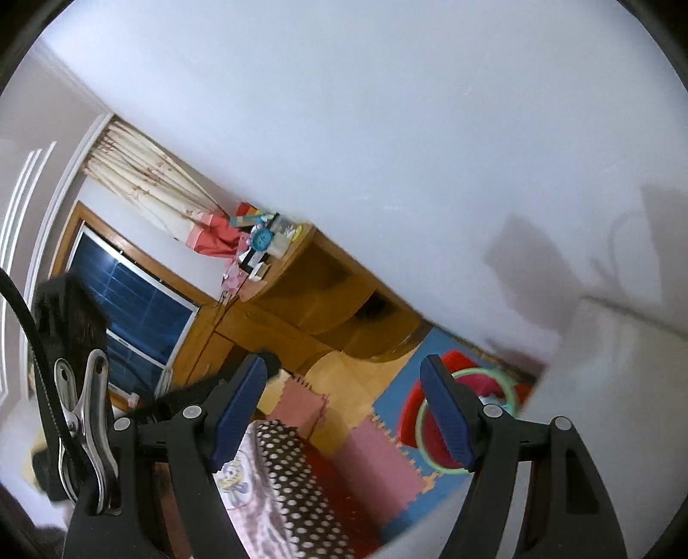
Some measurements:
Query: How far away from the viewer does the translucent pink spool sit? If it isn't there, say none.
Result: none
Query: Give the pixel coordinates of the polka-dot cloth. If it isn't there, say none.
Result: (x=297, y=482)
